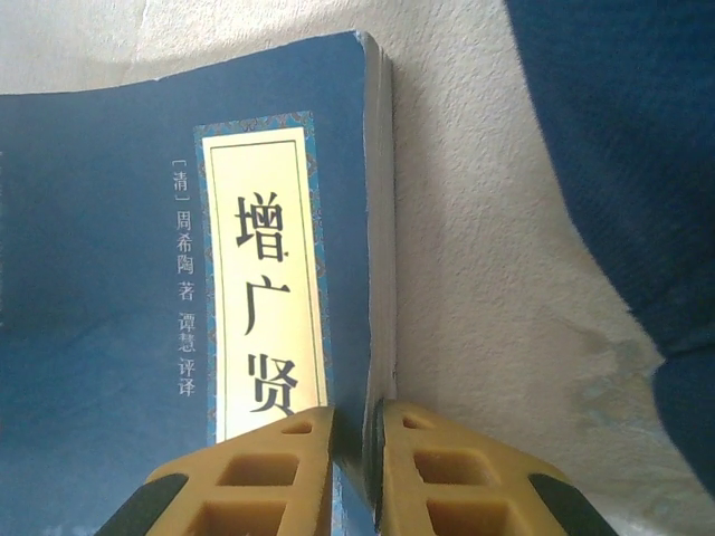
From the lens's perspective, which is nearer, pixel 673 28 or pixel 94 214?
pixel 673 28

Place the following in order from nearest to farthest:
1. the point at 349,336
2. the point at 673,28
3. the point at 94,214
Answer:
the point at 673,28, the point at 349,336, the point at 94,214

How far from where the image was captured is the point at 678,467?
7.2 cm

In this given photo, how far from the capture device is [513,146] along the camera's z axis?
7.6cm

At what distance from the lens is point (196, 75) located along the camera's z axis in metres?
0.09

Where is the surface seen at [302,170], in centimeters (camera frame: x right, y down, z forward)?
(-1.0, -1.8, 8.1)

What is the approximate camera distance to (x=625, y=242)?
0.223 ft

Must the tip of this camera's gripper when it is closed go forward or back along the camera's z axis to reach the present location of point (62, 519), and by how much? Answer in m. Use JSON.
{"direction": "forward", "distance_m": 0.025}

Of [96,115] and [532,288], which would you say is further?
[96,115]

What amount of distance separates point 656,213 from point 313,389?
0.07 metres

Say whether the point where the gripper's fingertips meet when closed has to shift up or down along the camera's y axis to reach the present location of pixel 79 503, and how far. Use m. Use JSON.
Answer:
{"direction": "down", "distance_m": 0.030}

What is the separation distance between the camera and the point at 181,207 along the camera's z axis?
9.8 centimetres

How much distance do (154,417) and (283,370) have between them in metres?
0.04

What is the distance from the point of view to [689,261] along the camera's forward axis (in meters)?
0.07

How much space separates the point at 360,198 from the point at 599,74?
41 millimetres

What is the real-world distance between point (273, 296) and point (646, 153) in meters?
0.07

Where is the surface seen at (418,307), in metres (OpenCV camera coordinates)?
(0.013, 0.009, 0.090)

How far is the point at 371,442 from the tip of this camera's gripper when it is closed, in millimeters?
11

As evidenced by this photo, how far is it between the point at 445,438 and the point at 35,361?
0.11 meters

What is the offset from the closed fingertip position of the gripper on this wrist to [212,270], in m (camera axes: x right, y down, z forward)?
(-0.032, -0.033, 0.002)

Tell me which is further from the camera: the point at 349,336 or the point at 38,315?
the point at 38,315

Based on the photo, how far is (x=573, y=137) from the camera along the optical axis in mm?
69

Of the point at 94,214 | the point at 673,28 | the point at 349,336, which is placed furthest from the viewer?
the point at 94,214

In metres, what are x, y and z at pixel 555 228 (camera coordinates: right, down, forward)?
(0.034, -0.006, 0.074)

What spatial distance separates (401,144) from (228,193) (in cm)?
3.6

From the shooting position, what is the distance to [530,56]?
0.07 meters

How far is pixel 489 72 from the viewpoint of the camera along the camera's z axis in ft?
0.25
